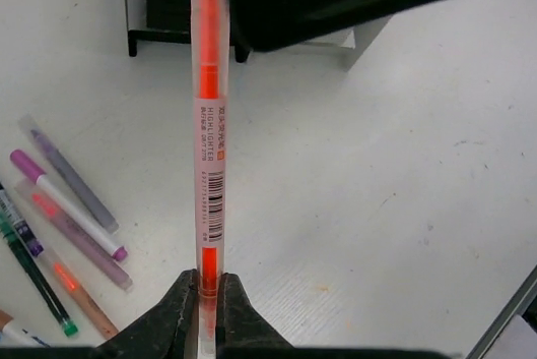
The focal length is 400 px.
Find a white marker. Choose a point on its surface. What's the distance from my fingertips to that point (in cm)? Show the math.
Where the fingertips would meet: at (211, 282), depth ≈ 14.9 cm
White marker: at (20, 158), depth ≈ 32.0 cm
Forward = object depth - fingertip depth = 32.0 - 14.9 = 17.1 cm
Right of the fingertips ≈ -16.0 cm
Down from the fingertips ≈ -8.1 cm
Straight-line distance = √(forward² + right² + down²) = √(17.1² + (-16.0)² + (-8.1)²) = 24.8 cm
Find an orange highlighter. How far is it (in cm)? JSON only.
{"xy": [209, 12], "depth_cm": 9.8}
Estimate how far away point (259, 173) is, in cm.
36.3
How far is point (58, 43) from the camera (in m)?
0.351
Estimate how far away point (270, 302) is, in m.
0.343
